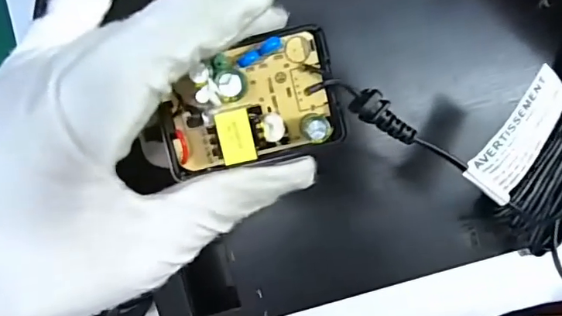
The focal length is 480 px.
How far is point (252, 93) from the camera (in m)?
0.140
